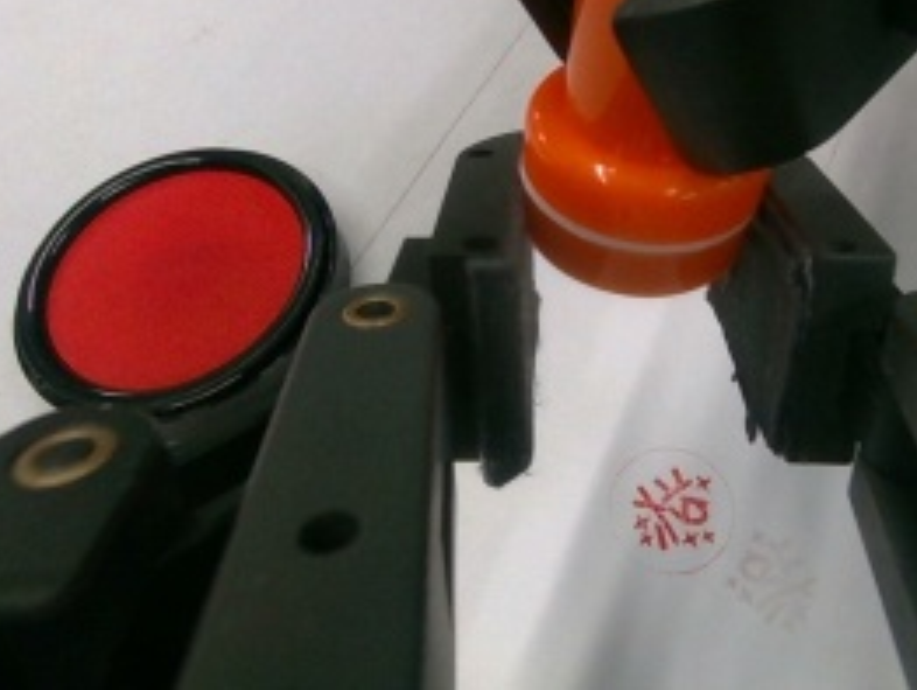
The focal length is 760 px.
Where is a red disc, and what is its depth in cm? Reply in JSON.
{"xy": [180, 267], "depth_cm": 16.5}
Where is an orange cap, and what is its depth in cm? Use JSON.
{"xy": [638, 222], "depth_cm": 7.9}
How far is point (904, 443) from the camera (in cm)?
7.3
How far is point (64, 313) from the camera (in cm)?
16.0
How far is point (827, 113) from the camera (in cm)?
6.4
